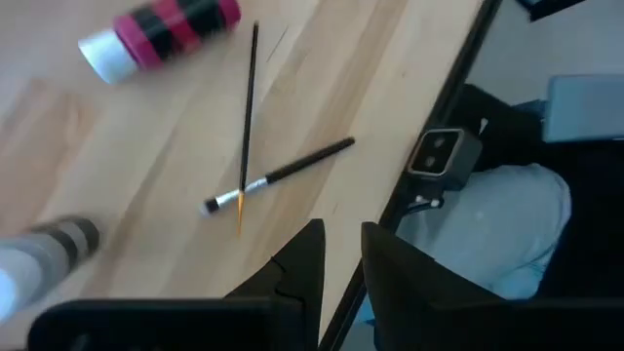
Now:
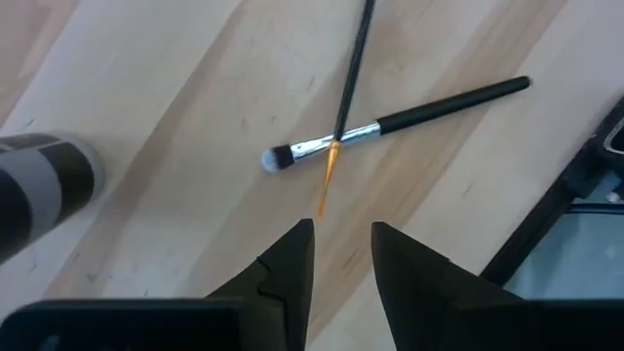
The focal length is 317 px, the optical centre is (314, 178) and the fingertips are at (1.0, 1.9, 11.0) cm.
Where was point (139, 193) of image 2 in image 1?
[125, 243]
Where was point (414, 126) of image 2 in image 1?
[289, 175]
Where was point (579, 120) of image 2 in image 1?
[395, 156]
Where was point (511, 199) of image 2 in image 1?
[365, 210]
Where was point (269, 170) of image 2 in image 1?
[205, 214]
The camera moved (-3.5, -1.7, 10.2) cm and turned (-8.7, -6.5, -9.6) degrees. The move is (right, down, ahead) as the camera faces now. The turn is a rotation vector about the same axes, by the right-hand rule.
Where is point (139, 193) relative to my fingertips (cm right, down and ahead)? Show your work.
Same point in image 1: (125, 243)
Lens distortion: small, but the parallax is too slight for a reliable depth
Depth by eye ≈ 13.4 cm
Right of the camera = (x - centre x) · depth / focal length = (139 - 314) · 13.4 / 317 = -7.4 cm
Down from the camera = (y - centre y) · depth / focal length = (193 - 178) · 13.4 / 317 = 0.6 cm
Offset = (right, down, depth) - fingertips = (-7.4, 0.6, 13.4) - (1.0, 1.9, 11.0) = (-8.4, -1.3, 2.4) cm
Between the fingers? no
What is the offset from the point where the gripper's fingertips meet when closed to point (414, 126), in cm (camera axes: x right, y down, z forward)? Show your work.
Same point in image 1: (289, 175)
Lens distortion: small
Without the rotation = (289, 175) rotated by (8.7, 6.5, 9.6) degrees = (330, 125)
Disparity in x = 330 - 414 = -84 px
Pixels from centre = 330 - 314 = 16 px
Depth = (focal length · move right - pixels from centre · move ahead) / disparity = (317 · (-3.5) - 16 · 10.2) / (-84) = (-1109.5 - 163.2) / (-84) = -1272.7 / (-84) = 15.2 cm
Right of the camera = (x - centre x) · depth / focal length = (414 - 314) · 15.2 / 317 = 4.8 cm
Down from the camera = (y - centre y) · depth / focal length = (126 - 178) · 15.2 / 317 = -2.5 cm
Offset = (right, down, depth) - fingertips = (4.8, -2.5, 15.2) - (1.0, 1.9, 11.0) = (3.8, -4.4, 4.2) cm
Between the fingers? no
